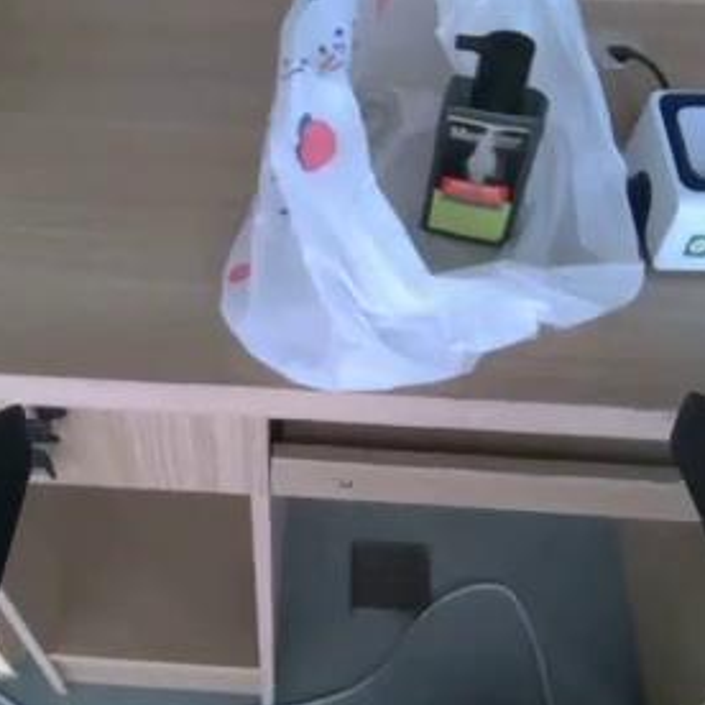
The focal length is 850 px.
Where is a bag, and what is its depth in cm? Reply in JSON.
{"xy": [348, 272], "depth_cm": 44.2}
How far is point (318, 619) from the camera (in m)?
1.201
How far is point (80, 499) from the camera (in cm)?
115.8
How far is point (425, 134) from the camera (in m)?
0.653
